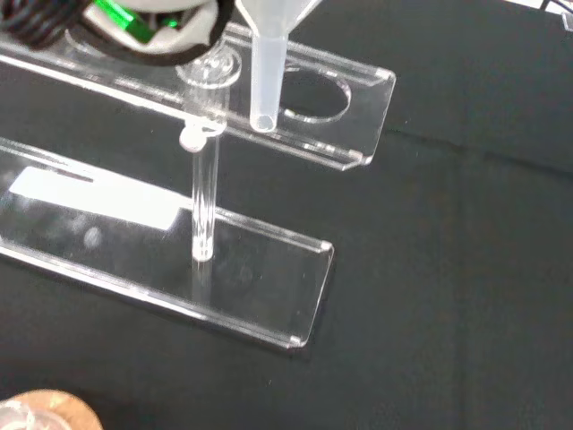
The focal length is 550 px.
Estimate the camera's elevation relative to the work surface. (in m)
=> 0.369 m
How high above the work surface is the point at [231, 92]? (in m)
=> 0.185 m
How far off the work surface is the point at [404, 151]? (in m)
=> 0.000 m
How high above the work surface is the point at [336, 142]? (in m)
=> 0.187 m
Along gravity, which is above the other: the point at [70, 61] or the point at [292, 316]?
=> the point at [70, 61]
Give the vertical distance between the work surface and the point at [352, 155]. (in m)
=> 0.187 m
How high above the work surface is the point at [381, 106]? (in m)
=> 0.187 m
